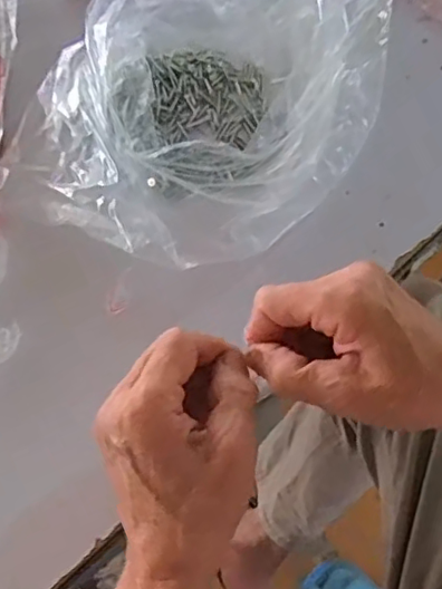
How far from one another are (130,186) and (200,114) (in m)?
0.10

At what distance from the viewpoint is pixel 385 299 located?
0.31 m

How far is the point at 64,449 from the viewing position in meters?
0.40

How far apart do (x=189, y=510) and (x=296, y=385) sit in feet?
0.26

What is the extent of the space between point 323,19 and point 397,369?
267mm

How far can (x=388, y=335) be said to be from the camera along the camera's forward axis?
301 mm

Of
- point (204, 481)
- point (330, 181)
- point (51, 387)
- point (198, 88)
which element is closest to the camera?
point (204, 481)

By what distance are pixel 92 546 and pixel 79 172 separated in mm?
245

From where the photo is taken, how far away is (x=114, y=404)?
313 mm

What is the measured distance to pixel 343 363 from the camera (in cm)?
31.3

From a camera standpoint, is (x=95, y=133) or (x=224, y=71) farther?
(x=224, y=71)

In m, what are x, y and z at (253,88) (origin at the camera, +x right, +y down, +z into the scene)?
(0.025, -0.157, 0.507)

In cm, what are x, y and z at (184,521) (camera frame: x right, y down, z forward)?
(-1.6, 10.3, 29.1)

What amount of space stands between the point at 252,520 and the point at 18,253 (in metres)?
0.51

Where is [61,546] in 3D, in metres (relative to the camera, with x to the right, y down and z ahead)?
(-0.094, 0.149, 0.379)

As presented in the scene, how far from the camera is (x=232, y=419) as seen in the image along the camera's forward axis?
1.009ft

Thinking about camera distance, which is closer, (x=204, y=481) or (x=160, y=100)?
(x=204, y=481)

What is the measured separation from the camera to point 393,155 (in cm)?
49.0

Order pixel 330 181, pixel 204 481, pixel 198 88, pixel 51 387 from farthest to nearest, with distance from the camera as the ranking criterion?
pixel 198 88 > pixel 330 181 > pixel 51 387 > pixel 204 481

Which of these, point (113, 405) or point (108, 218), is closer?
point (113, 405)

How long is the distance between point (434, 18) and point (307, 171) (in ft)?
0.67

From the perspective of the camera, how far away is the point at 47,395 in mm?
414

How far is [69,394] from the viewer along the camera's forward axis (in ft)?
1.37
